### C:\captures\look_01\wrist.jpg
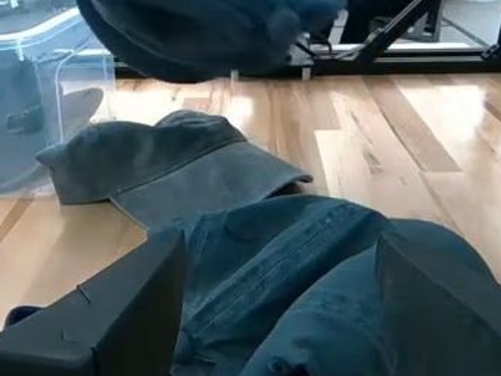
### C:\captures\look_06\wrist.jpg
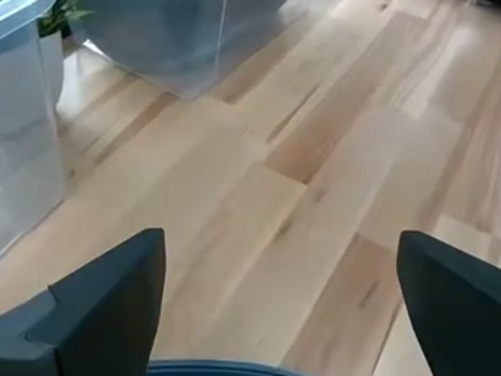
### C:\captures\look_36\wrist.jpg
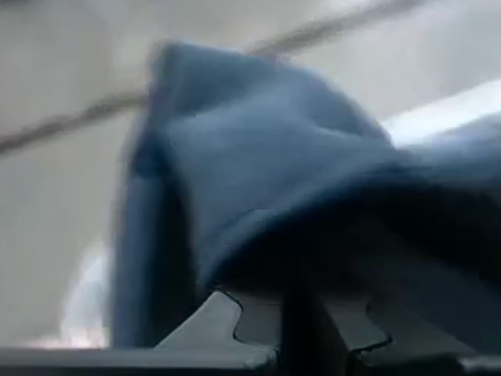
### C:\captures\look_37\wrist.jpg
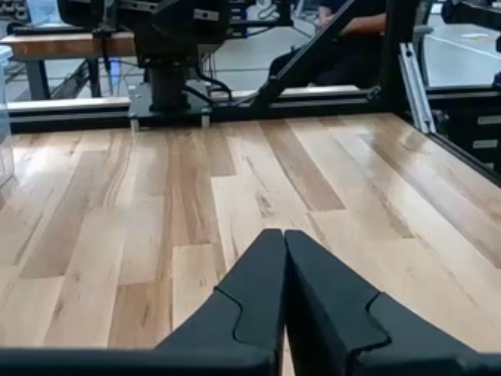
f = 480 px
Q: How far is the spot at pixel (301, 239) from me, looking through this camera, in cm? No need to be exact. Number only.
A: 10
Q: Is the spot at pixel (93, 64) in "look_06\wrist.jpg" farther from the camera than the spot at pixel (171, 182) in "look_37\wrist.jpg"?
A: Nope
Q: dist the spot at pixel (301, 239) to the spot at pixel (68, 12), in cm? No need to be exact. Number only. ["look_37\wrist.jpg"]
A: 52
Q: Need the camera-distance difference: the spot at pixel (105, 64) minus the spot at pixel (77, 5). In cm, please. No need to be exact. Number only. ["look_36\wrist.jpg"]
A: -38
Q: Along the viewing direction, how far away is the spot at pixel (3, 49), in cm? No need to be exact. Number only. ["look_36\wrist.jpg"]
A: 242
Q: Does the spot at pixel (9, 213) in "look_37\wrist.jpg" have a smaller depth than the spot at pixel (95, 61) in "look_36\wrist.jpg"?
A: Yep
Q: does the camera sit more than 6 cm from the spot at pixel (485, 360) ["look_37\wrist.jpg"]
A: Nope
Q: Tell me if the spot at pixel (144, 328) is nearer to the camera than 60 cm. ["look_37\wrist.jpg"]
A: Yep
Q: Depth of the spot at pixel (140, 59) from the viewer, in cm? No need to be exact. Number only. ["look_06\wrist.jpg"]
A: 40
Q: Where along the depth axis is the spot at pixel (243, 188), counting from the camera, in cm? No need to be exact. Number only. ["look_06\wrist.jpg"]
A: 34
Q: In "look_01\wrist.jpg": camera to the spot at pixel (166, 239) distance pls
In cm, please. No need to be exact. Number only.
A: 10
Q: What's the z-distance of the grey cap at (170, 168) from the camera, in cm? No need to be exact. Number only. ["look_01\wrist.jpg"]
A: 40
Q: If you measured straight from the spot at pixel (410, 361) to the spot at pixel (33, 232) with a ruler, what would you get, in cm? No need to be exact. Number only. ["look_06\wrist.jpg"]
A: 24
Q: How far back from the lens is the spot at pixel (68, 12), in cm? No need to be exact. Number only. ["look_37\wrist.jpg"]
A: 53
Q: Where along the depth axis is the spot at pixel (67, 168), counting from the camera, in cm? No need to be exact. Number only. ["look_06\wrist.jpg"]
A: 34
